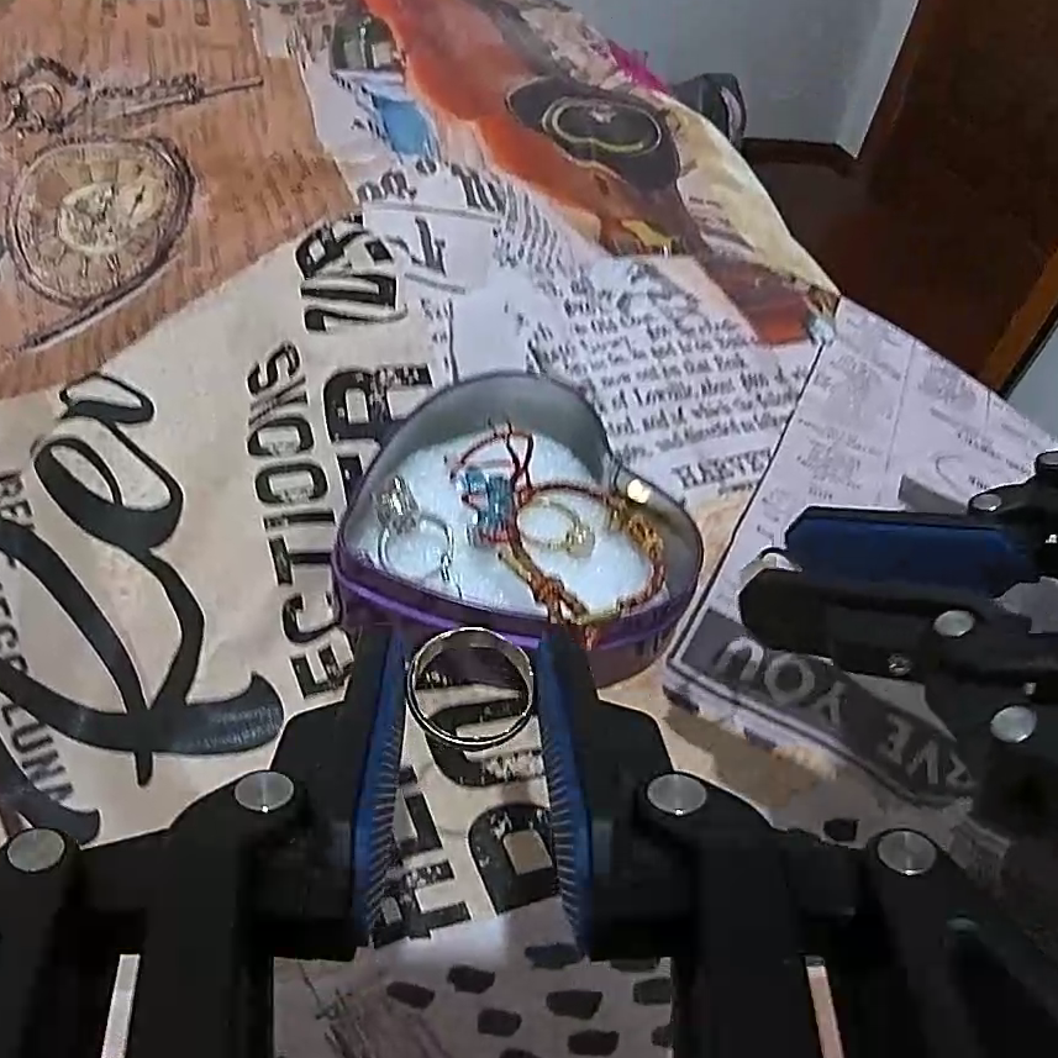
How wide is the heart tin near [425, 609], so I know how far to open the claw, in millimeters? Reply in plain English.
The real width of the heart tin near [425, 609] is roughly 98 mm.

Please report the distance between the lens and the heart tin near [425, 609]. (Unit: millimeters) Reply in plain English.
Measured from the camera, the heart tin near [425, 609] is 189 mm away.

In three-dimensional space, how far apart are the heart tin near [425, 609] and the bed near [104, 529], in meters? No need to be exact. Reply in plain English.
Between the heart tin near [425, 609] and the bed near [104, 529], the distance is 0.12 m.

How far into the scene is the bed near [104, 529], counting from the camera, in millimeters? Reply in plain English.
The estimated depth of the bed near [104, 529] from the camera is 235 mm.

